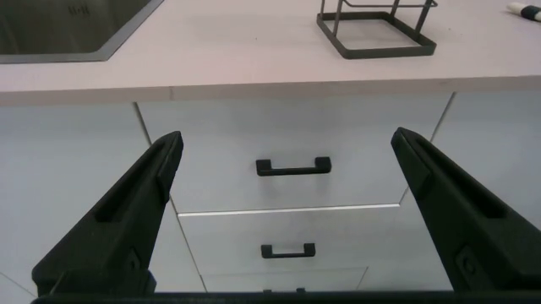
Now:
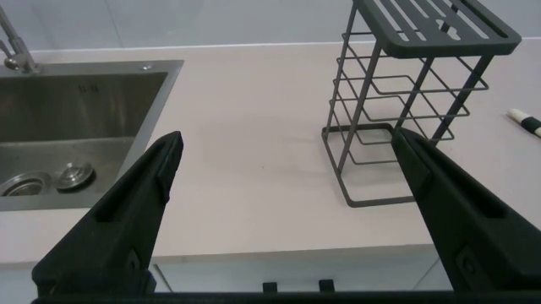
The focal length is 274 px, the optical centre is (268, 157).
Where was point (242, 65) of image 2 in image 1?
out of view
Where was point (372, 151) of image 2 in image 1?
[367, 29]
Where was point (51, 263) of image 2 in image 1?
on the gripper
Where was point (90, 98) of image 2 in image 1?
[79, 26]
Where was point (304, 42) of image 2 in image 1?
out of view
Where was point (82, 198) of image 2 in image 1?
[62, 59]
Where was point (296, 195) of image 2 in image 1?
[288, 52]
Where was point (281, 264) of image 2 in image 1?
[273, 110]
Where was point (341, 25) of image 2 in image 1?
out of view
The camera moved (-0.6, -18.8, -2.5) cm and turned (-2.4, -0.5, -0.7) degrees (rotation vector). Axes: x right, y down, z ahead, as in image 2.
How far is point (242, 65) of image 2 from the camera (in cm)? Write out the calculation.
In image 1: out of view, so can't triangulate
Depth by eye ≈ 61.1 cm
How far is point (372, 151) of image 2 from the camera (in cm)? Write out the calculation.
In image 1: (367, 29)
Lens distortion: small
With the camera's turn undone = (367, 29) rotated by (2.4, 0.5, 0.7) degrees = (373, 16)
Parallax in y = 16 − 151 = -135 px
Pixels from centre = 16 − 157 = -141 px
Depth = (focal length × move down − pixels from centre × move ahead) / parallax = (274 × (-18.8) − (-141) × (-2.5)) / (-135) = (-5151.2 − 352.5) / (-135) = -5503.7 / (-135) = 40.8 cm
